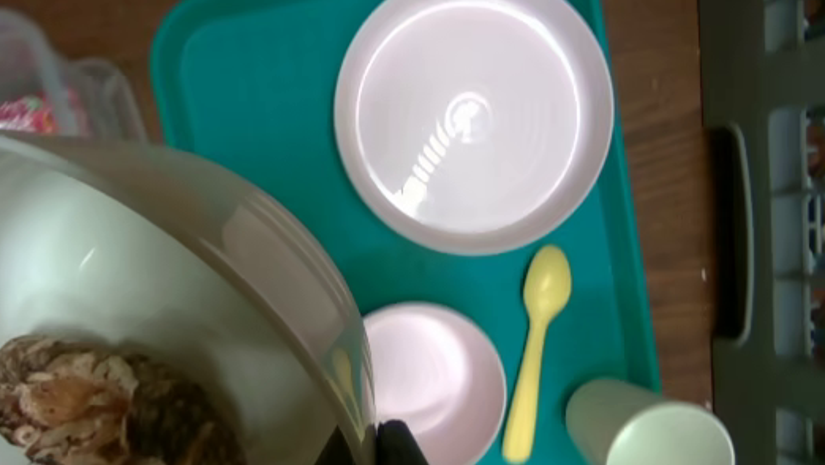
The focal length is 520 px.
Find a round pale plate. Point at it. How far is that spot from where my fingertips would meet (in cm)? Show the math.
Where the fingertips would meet: pixel (367, 442), depth ≈ 9.5 cm
Round pale plate: pixel (474, 109), depth ≈ 35.4 cm
Ahead = object depth - fingertip depth = 35.4 - 9.5 = 25.9 cm
Right of the fingertips ≈ 7.1 cm
Down from the fingertips ≈ -13.8 cm
Distance = √(ahead² + right² + down²) = √(25.9² + 7.1² + (-13.8)²) = 30.2 cm
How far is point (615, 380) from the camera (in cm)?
36.7
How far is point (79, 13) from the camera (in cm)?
34.6
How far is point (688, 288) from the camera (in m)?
0.375
